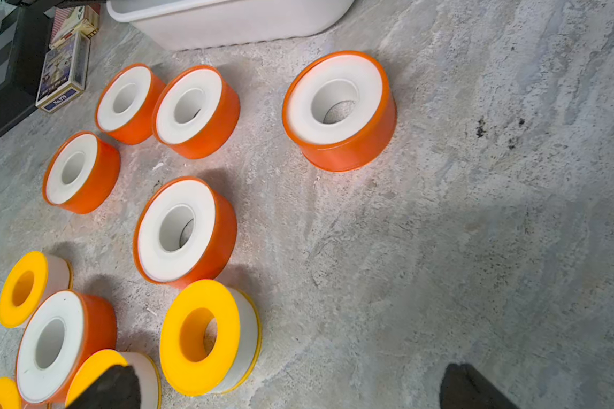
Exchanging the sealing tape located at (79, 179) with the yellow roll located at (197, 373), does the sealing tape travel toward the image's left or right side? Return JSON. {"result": "right"}
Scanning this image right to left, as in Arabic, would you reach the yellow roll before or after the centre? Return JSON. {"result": "after"}
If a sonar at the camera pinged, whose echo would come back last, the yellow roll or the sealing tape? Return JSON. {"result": "the sealing tape"}
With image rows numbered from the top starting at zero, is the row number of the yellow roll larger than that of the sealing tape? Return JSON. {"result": "yes"}
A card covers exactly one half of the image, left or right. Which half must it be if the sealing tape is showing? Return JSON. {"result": "right"}
